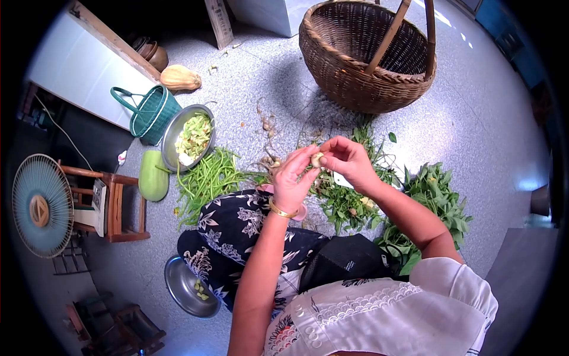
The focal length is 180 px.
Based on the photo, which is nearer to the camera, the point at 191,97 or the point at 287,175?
the point at 287,175

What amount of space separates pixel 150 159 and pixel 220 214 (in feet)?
2.061

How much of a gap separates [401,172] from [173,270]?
3.848 feet

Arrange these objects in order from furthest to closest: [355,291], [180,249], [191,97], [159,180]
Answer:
[191,97] > [159,180] > [180,249] > [355,291]

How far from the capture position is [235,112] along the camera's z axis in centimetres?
81.4

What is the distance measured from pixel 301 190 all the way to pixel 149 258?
106.4cm

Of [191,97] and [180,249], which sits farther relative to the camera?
[191,97]

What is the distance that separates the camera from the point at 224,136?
31.85 inches

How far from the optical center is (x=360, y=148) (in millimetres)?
287

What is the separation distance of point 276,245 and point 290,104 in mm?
660

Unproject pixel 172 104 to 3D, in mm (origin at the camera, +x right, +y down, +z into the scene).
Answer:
(-609, -410, 773)

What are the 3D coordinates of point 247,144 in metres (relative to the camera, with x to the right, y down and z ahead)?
(-0.173, -0.163, 0.788)

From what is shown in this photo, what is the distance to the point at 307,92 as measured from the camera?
2.548 feet

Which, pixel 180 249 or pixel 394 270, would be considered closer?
pixel 394 270

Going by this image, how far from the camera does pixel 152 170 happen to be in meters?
0.686

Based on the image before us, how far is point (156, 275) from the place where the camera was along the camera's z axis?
772mm

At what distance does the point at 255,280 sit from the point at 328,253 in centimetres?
14.6

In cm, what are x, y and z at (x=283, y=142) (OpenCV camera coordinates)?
(-1.2, -16.3, 76.0)

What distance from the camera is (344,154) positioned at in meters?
0.333

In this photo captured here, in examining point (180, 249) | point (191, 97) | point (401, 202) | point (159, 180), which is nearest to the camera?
point (401, 202)

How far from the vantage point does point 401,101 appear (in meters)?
0.431

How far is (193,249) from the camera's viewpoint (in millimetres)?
352

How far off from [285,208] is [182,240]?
0.861ft
